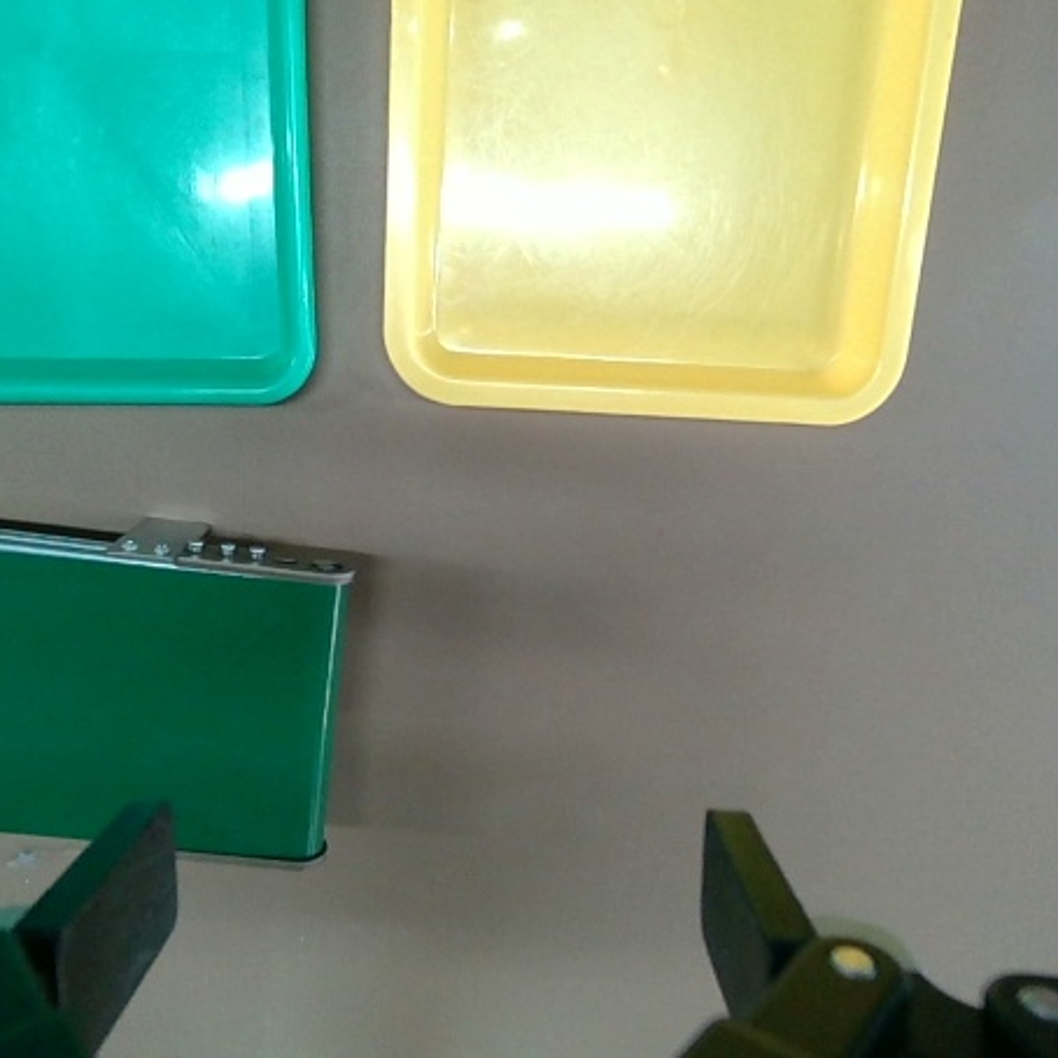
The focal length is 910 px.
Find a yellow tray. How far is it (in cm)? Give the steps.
Location: (665, 150)
Opposite edges: (389, 167), (929, 182)
Apparent size = √((929 - 389)² + (182 - 167)²) = 540 px
True size ≈ 26.5 cm
Distance = focal length · true size / apparent size = 910 · 26.5 / 540 = 44.7 cm
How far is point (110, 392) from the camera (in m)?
0.448
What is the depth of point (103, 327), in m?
0.462
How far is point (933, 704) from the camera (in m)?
0.530
